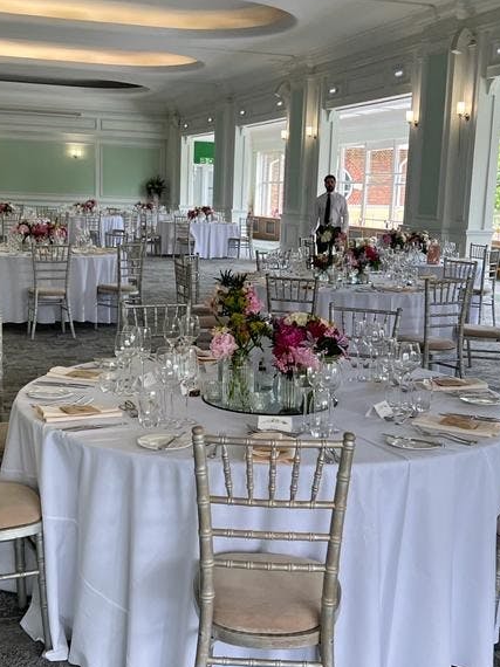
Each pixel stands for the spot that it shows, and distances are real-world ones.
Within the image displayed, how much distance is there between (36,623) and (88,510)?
58 centimetres

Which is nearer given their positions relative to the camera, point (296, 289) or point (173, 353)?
point (173, 353)

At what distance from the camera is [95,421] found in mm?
2871

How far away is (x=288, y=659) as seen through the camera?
7.78 ft

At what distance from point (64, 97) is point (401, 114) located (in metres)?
8.55

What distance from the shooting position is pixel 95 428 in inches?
110

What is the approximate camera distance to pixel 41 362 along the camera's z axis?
7423mm

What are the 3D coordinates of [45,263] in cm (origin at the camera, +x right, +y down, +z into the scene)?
(-211, -72, 871)

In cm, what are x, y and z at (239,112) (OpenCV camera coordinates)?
(-23, -480, 1851)

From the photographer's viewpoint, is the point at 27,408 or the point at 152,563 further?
the point at 27,408

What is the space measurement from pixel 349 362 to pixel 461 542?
1253 mm

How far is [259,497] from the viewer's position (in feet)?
8.13

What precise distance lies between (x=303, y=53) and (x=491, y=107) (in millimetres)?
4869

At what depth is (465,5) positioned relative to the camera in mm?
10807

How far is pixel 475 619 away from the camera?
2.80 metres

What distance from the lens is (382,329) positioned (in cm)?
387

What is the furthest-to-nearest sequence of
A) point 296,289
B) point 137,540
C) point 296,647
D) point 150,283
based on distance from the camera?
point 150,283 > point 296,289 > point 137,540 > point 296,647

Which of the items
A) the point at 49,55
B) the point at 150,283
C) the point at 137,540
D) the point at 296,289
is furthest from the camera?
the point at 49,55

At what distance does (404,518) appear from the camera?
8.50 feet

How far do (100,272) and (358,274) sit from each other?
10.1 feet

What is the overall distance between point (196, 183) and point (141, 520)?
21.4 m

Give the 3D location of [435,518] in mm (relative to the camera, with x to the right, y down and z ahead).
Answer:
(567, 570, 2619)

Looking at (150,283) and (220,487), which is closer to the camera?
(220,487)
